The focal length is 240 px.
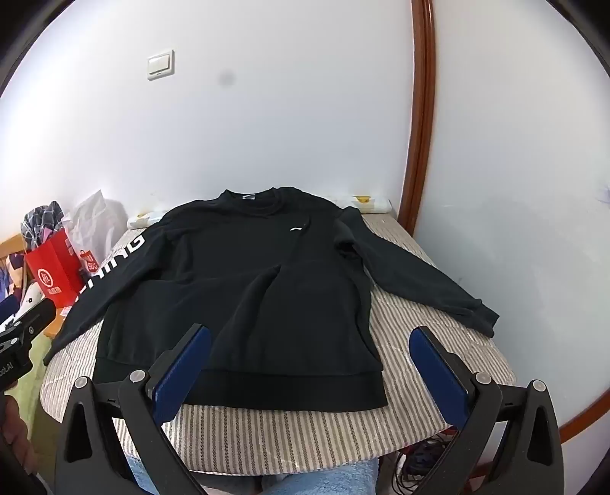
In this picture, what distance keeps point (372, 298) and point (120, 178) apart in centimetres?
83.8

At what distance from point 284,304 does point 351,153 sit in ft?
1.850

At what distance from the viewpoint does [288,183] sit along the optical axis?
29.40 inches

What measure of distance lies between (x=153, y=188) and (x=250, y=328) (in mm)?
613

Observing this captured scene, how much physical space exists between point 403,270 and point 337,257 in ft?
0.484

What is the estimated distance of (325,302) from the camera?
1.319 ft

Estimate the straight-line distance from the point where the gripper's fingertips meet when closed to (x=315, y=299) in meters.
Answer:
0.283

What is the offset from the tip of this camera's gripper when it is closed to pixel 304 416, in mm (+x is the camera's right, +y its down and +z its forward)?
(-6, 162, 116)

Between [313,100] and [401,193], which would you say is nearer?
[313,100]

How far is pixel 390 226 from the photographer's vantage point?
68.9cm

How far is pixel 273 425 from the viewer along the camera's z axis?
0.233 meters

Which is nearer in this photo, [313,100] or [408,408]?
[408,408]

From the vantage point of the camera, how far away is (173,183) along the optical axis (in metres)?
0.651

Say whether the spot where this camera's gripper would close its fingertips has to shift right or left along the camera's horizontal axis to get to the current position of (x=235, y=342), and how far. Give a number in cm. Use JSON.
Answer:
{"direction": "left", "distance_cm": 11.0}

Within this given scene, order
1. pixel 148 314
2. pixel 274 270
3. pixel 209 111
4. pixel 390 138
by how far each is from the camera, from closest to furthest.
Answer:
1. pixel 148 314
2. pixel 274 270
3. pixel 209 111
4. pixel 390 138

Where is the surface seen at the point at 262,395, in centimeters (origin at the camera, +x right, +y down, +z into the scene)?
(-6.0, 17.8, 26.4)

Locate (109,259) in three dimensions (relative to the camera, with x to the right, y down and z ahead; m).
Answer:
(-0.548, 0.005, 0.476)

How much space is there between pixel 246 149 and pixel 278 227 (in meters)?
0.283

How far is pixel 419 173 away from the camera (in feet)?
2.383

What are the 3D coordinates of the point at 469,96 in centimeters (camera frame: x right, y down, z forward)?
(44.2, -44.5, 41.8)

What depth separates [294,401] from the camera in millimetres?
260

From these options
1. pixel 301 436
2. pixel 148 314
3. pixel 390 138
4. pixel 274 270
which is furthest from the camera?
pixel 390 138

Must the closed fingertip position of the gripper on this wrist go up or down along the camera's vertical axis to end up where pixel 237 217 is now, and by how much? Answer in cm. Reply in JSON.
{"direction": "up", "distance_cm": 15.5}

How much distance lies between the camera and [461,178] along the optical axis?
55.2 cm

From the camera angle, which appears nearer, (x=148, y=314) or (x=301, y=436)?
(x=301, y=436)

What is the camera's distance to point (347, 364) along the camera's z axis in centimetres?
30.5

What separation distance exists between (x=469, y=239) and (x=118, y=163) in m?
1.115
